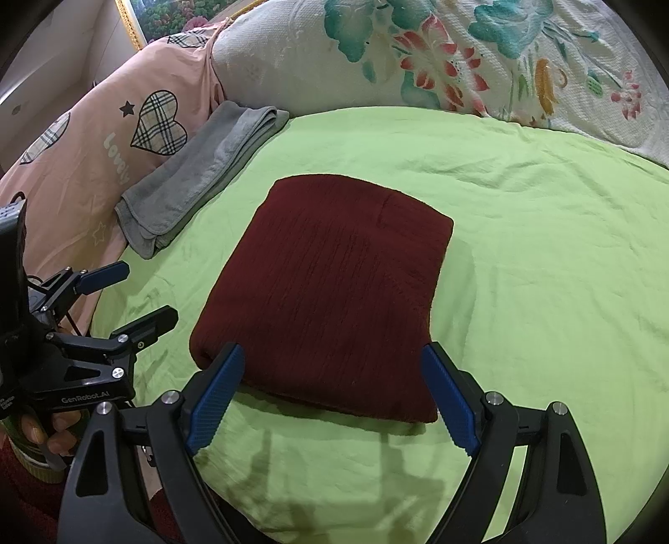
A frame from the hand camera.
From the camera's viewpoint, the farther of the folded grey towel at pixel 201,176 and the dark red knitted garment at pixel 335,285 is the folded grey towel.
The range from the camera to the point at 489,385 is 0.165 metres.
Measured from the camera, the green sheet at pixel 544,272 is 0.202 metres away.
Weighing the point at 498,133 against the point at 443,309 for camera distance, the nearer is the point at 443,309.
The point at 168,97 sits 0.473 metres from the camera.
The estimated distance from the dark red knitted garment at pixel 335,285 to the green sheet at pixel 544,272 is 0.225 metres.
